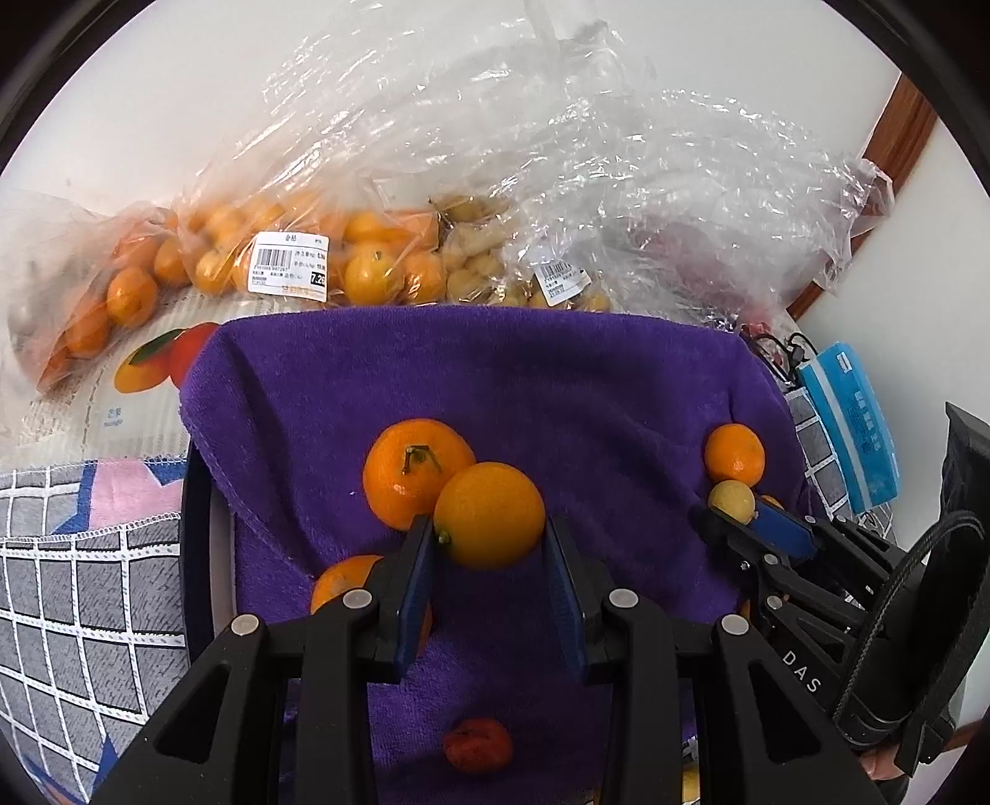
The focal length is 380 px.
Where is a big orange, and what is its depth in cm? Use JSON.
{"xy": [410, 462], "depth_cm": 12.5}
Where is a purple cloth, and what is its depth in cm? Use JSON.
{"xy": [606, 409], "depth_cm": 19.8}
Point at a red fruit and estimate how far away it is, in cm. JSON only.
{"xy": [479, 744], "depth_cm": 9.7}
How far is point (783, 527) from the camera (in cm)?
14.6
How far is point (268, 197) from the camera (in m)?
0.16
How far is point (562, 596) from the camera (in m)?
0.09
